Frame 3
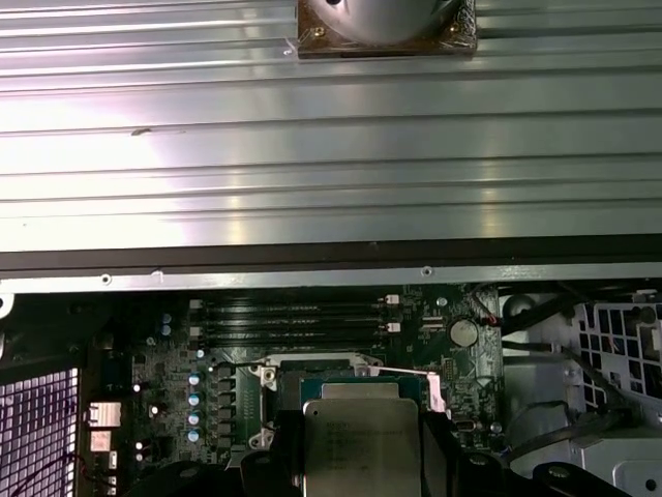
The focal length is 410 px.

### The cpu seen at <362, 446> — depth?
Around 15 cm

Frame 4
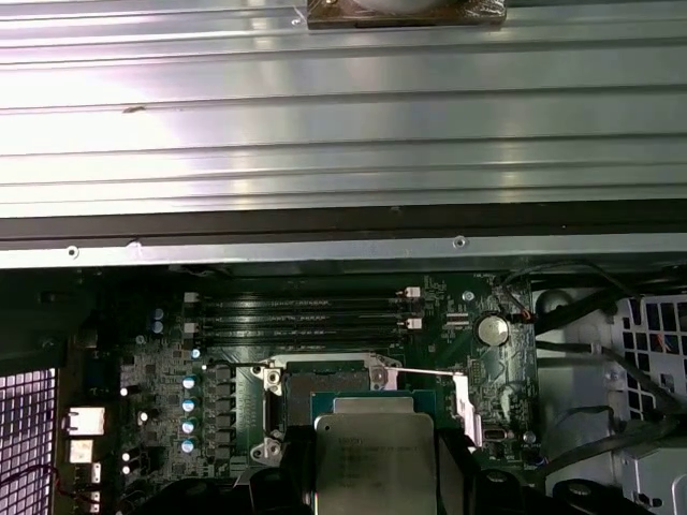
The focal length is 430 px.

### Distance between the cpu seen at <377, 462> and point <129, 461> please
Around 21 cm

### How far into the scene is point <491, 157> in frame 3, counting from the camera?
Around 36 cm

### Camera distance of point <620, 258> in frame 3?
Around 17 cm

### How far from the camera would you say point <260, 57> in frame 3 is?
Around 37 cm

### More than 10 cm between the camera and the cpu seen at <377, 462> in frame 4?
Yes

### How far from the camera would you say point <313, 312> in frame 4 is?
Around 29 cm

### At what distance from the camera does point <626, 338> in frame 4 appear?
Around 29 cm

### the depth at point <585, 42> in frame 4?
Around 34 cm

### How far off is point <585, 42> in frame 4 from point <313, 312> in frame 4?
Around 30 cm

